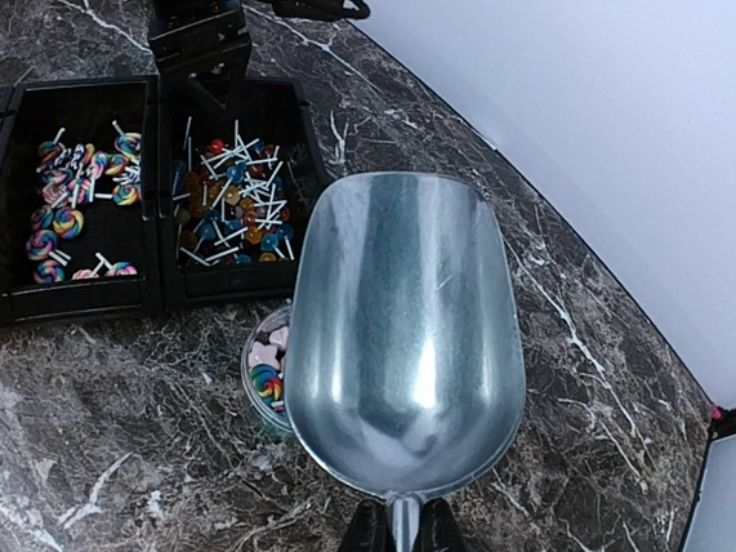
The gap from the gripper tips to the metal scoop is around 3 centimetres.
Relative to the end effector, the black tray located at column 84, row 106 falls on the left.
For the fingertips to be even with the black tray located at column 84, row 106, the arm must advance 24 centimetres.
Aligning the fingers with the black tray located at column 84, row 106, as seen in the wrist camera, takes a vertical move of 11 centimetres up.
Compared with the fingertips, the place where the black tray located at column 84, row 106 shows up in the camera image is higher.
